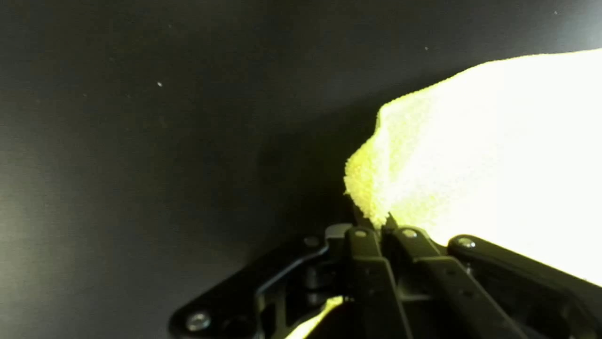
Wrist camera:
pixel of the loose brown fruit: Not found
range to the towel at (471, 155): 0.189 m
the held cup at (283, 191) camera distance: No held cup in view
pixel (537, 251) → pixel (141, 105) length: 0.239 m
distance from camera to pixel (533, 93): 0.197 m
